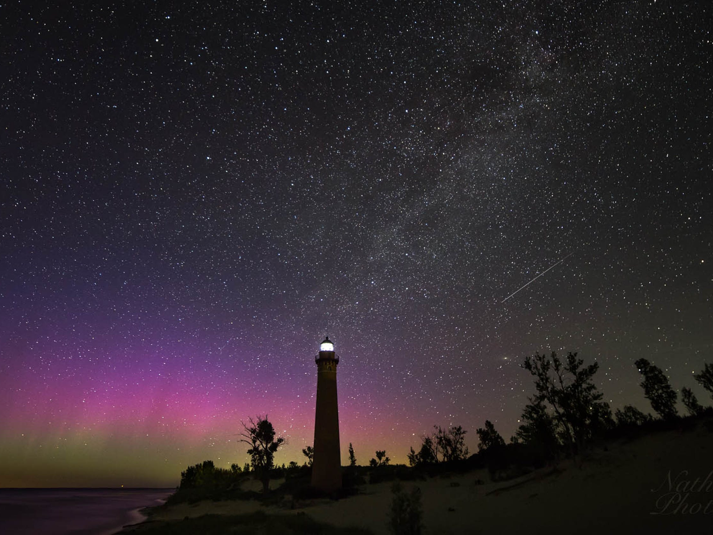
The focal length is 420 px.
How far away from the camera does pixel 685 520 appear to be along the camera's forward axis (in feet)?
42.4

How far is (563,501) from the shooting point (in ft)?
55.9

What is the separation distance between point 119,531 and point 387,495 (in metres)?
20.4

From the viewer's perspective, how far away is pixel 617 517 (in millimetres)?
14092

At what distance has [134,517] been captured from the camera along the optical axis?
44.9 m

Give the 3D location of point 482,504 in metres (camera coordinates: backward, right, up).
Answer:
(-19.62, 5.66, -11.03)

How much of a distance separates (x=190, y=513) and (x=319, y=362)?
16412 mm

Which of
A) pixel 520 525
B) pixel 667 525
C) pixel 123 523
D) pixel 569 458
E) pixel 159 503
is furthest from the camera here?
pixel 159 503

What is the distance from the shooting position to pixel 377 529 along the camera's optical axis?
18.3m

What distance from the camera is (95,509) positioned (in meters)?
65.5

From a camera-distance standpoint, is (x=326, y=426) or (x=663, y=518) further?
(x=326, y=426)

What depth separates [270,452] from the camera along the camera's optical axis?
1585 inches

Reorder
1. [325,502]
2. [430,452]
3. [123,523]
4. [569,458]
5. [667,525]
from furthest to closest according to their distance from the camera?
[430,452] → [123,523] → [325,502] → [569,458] → [667,525]

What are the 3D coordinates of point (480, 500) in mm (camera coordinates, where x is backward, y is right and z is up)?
(-20780, 5868, -11466)

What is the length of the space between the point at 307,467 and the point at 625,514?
54.5m

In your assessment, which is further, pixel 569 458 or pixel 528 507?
pixel 569 458

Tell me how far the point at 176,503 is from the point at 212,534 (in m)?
36.6

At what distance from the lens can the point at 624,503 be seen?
1508cm

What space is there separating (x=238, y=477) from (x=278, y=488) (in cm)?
3086

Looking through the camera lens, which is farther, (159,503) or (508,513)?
(159,503)

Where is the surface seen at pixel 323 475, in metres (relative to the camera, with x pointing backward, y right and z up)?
(-31.43, -2.62, -15.99)

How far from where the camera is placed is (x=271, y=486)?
4874cm

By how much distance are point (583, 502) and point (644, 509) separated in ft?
8.00
